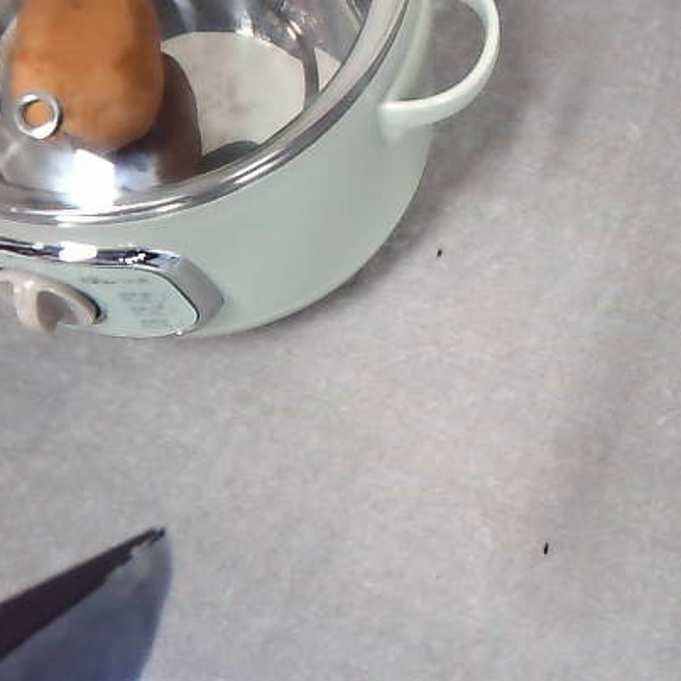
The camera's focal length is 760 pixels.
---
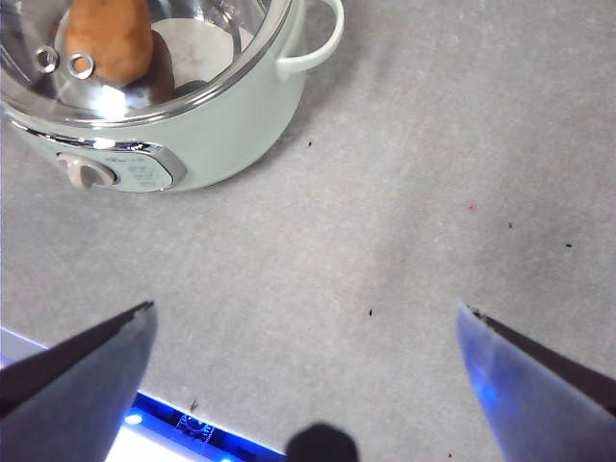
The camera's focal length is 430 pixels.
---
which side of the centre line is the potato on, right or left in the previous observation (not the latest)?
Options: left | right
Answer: left
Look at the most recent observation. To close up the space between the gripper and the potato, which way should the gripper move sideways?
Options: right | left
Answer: left
